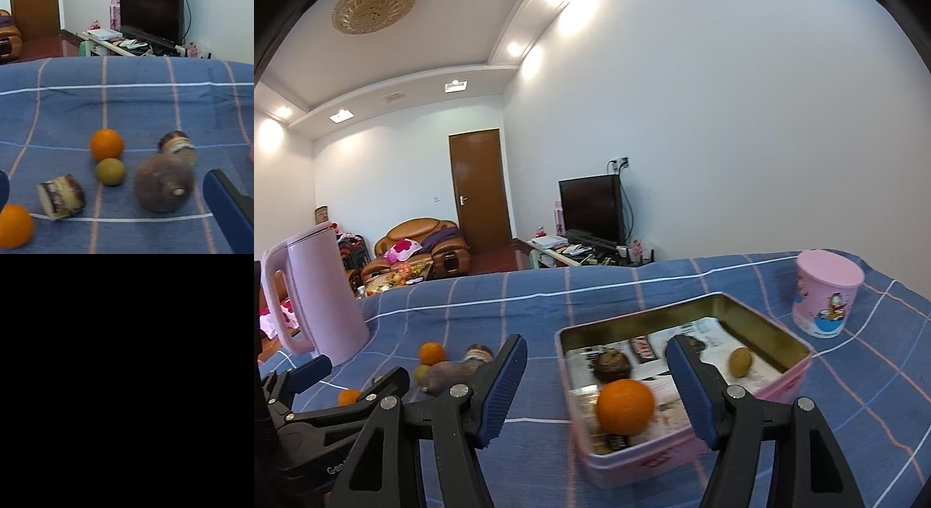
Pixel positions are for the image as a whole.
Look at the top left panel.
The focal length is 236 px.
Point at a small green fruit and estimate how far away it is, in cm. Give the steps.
Location: (111, 172)
Edges: (95, 172), (126, 172)
Apparent span = 126 - 95 = 31 px
Real span ≈ 2.8 cm
Distance = focal length * real span / apparent span = 236 * 2.8 / 31 = 21.3 cm
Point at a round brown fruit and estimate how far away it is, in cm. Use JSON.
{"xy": [163, 183], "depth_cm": 16.4}
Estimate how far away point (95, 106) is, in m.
0.299
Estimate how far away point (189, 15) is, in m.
1.499
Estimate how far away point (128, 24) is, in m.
1.980
